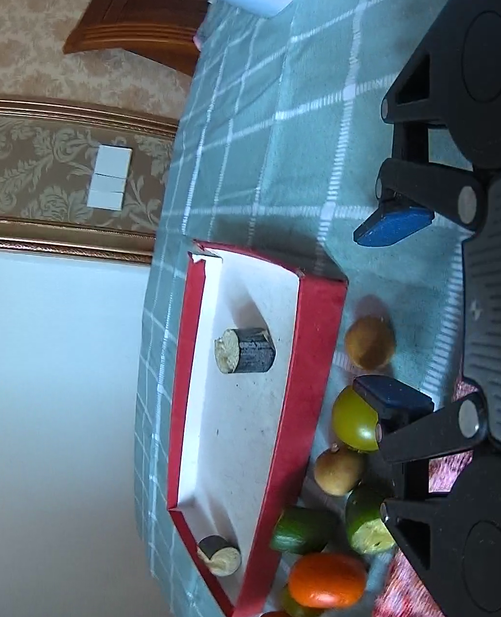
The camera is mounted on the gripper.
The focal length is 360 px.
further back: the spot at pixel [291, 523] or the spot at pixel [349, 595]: The spot at pixel [291, 523].
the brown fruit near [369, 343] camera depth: 16.8 cm.
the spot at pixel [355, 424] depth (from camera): 15.6 cm.
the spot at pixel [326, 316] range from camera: 20.3 cm.
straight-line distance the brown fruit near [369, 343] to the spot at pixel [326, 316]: 4.0 cm.
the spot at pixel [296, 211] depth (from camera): 26.3 cm.
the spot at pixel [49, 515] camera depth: 78.0 cm.
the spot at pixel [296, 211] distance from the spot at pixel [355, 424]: 16.6 cm.
